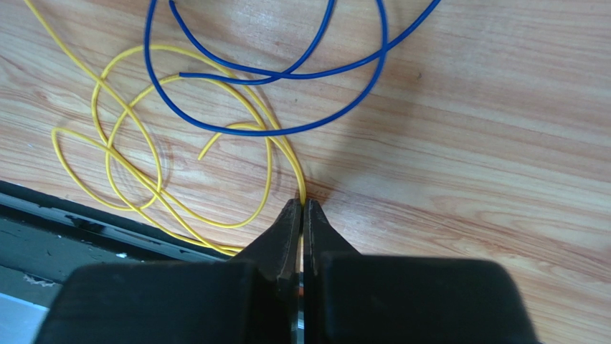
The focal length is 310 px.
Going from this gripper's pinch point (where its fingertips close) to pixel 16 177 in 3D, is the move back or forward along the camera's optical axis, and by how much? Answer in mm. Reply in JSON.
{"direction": "forward", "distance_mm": 44}

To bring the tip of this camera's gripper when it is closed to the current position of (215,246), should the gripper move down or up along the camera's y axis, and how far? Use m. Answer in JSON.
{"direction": "down", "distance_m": 0.029}

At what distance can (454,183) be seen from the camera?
128 millimetres

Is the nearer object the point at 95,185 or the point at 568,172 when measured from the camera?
the point at 568,172

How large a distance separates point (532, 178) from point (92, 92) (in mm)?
193

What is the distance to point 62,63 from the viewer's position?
137 mm

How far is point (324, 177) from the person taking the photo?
0.141 meters

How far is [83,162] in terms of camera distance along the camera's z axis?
0.172 m

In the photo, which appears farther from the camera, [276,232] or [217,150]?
[217,150]

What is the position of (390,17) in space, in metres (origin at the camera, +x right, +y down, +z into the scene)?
(0.029, -0.049, 0.099)

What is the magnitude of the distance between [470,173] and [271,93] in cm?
8.6

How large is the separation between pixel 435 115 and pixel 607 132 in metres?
0.056

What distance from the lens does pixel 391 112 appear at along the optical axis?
0.117 metres

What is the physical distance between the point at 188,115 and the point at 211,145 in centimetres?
1.7

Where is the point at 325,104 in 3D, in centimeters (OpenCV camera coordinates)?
(0.9, -2.5, 12.1)

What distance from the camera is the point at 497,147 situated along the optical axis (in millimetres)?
115

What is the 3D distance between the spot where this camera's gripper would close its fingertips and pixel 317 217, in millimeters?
37

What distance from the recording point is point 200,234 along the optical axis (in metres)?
0.185

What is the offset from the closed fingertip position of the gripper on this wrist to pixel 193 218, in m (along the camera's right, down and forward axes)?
(-0.062, 0.011, 0.028)

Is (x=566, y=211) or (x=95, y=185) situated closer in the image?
(x=566, y=211)

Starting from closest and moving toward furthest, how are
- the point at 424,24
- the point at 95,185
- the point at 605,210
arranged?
the point at 424,24, the point at 605,210, the point at 95,185

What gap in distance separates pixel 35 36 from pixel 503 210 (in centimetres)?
21.4

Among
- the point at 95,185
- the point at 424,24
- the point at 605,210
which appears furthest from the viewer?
the point at 95,185

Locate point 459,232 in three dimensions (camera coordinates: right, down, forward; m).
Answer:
(0.073, 0.029, 0.142)

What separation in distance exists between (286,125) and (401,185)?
5.6 centimetres

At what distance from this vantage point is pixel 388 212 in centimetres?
14.4

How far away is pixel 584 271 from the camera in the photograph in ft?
0.455
